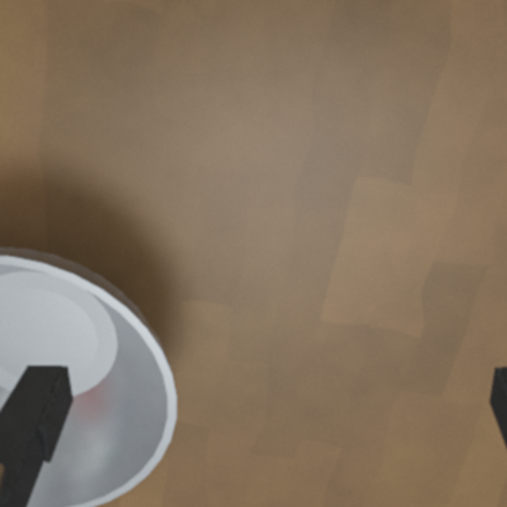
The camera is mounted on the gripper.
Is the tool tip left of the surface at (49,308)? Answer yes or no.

no

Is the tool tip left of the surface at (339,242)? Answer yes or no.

yes

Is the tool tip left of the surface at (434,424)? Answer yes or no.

yes

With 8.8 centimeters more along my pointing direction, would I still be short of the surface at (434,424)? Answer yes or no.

yes

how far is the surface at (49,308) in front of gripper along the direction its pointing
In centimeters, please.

about 11.4 centimeters

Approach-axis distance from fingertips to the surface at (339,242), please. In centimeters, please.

about 11.9 centimeters

